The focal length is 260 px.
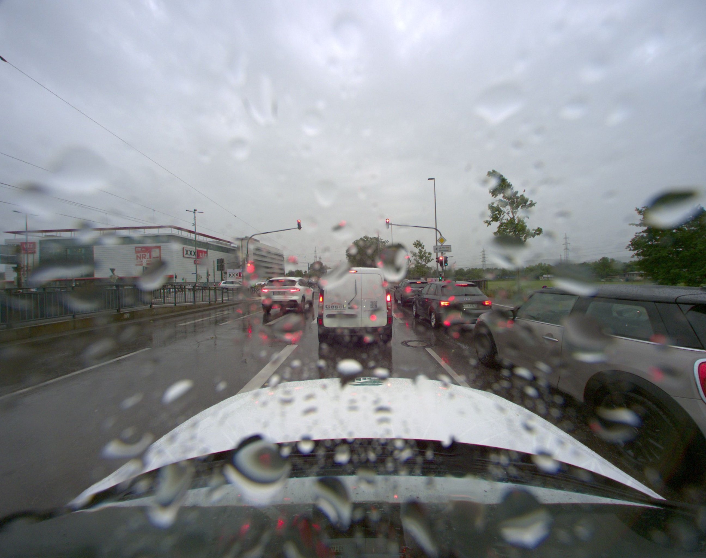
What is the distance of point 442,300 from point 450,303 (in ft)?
0.69

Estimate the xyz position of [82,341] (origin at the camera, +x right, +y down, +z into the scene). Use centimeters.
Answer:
(-812, 187, 779)

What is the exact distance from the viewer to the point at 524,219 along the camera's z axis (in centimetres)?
1713

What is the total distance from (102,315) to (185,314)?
3.29 meters

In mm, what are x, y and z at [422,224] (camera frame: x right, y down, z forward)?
(5688, -4546, 23203)

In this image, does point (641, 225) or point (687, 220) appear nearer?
point (687, 220)

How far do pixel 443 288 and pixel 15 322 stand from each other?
10.8 metres

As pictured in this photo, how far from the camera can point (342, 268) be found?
236 inches

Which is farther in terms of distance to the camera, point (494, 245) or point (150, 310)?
point (494, 245)

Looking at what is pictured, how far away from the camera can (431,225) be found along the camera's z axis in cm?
2300

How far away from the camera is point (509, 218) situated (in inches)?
668

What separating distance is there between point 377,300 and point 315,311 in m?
1.40

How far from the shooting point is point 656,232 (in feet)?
96.2

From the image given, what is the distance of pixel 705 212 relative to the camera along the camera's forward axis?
27.2 metres

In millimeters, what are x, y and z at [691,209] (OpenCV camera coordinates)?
(35619, -7170, 28171)

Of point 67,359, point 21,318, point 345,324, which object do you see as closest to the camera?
point 345,324

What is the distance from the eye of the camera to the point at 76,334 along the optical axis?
7309 mm

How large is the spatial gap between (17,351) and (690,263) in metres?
46.6

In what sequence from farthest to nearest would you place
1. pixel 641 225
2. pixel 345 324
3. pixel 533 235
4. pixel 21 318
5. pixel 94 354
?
pixel 641 225, pixel 533 235, pixel 94 354, pixel 21 318, pixel 345 324

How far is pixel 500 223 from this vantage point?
17006 mm

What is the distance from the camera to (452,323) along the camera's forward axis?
23.7 ft

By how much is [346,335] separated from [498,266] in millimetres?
19916

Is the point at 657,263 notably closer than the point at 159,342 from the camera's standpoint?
No
